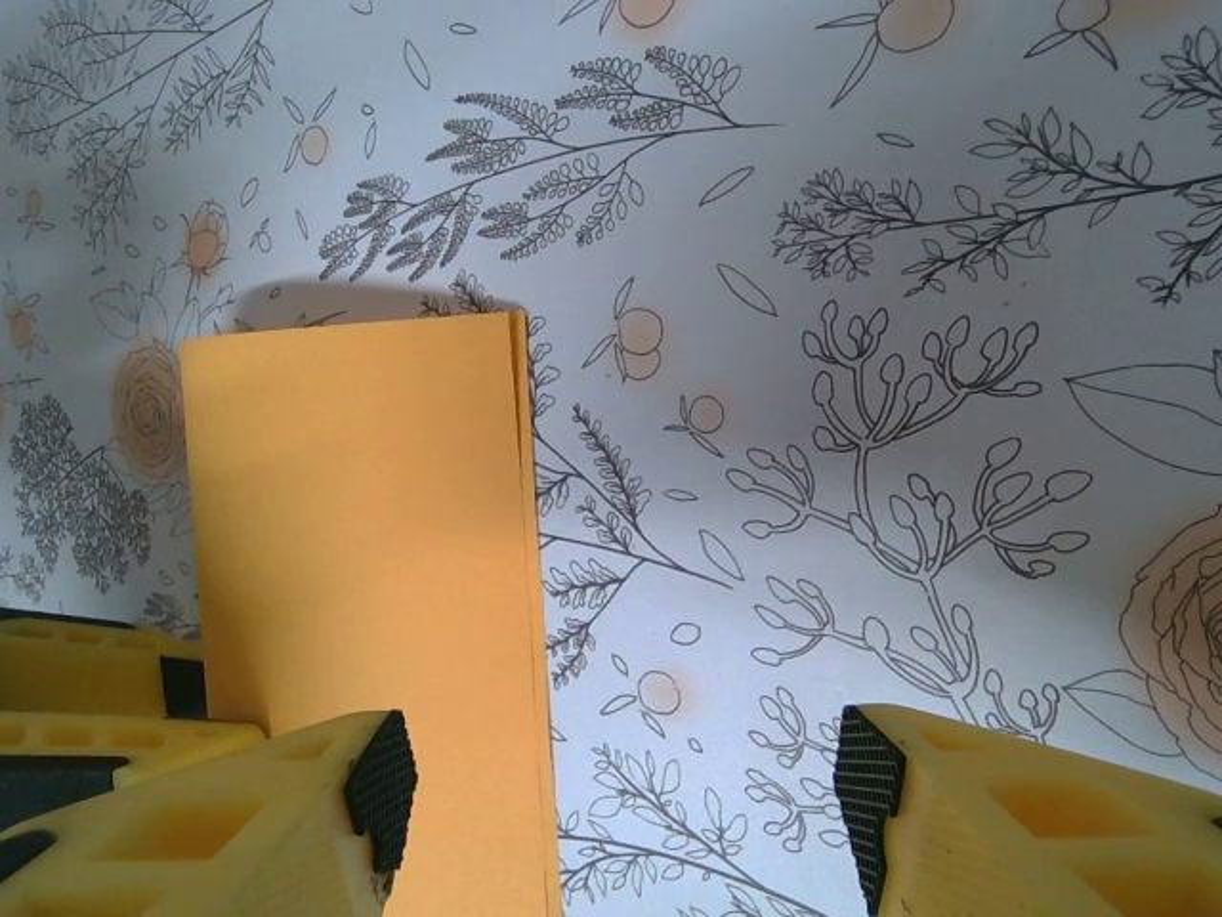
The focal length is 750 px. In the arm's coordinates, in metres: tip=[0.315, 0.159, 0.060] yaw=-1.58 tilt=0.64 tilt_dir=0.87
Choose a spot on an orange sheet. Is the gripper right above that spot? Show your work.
Orange sheet: at (363, 459)
Where the gripper would land: (753, 642)
Offset right in the picture ≈ -0.085 m
Offset up in the picture ≈ 0.032 m
Picture right, in the arm's axes = (cos(yaw), sin(yaw)) = (cos(-1.58), sin(-1.58)) = (-0.009, -1.000)
Picture up, in the arm's axes = (-sin(yaw), cos(yaw)) = (1.000, -0.009)
Move = offset right · picture right + offset up · picture up = -0.085 · (-0.009, -1.000) + 0.032 · (1.000, -0.009) = (0.033, 0.085) m
Goal = tip + move = (0.315, 0.159) + (0.033, 0.085) = (0.348, 0.244) m
Distance to move = √(0.033² + 0.085²) = 0.091 m
Lined up (within 0.02 m)? 0.091 ≥ 0.02, so no
